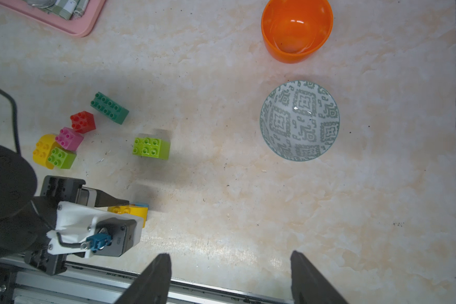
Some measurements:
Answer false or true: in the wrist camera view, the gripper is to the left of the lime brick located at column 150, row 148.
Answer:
false
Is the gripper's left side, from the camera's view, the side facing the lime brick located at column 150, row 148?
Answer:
yes
